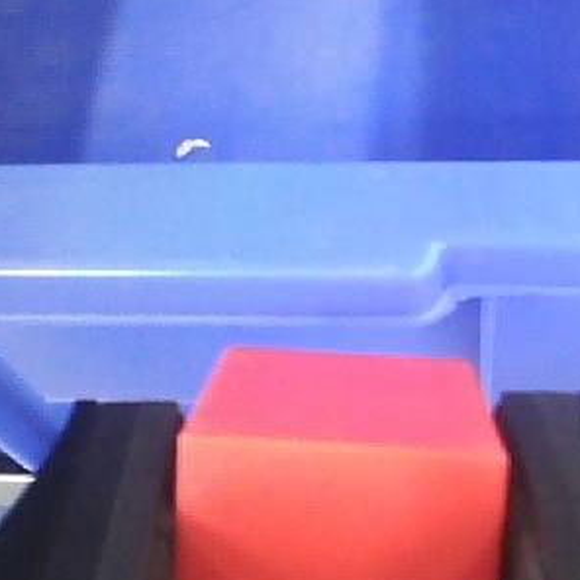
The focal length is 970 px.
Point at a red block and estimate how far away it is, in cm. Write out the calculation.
Pixel: (343, 479)
Endpoints: (178, 525), (502, 528)
Size in the image = √((502 − 178)² + (528 − 525)²) = 324 px
Real size ≈ 3.2 cm
Distance from the camera = focal length × real size ÷ size in the image = 970 × 3.2 ÷ 324 = 9.6 cm
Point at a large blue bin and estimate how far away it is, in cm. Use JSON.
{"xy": [557, 67], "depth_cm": 38.7}
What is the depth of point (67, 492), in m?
0.091
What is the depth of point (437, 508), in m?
0.097
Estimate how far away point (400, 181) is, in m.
0.159
